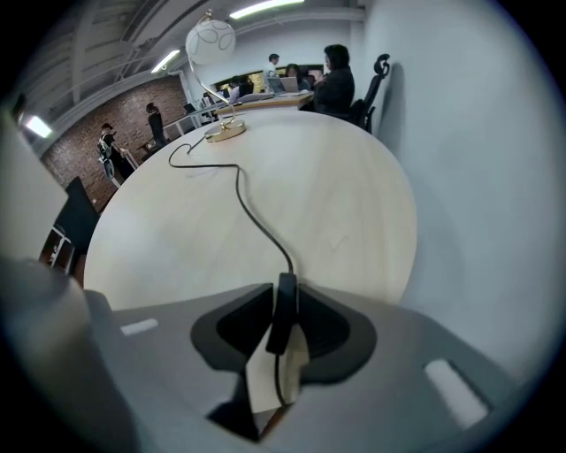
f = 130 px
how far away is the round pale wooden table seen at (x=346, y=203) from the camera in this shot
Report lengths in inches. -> 7.0 inches
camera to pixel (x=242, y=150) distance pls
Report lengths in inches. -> 12.5 inches
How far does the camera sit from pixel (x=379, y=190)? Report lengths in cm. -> 18.8 centimeters
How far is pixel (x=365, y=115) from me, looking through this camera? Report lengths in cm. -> 83.2 centimeters
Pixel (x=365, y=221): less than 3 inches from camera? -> No
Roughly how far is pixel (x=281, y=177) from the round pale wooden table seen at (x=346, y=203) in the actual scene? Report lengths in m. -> 0.117 meters
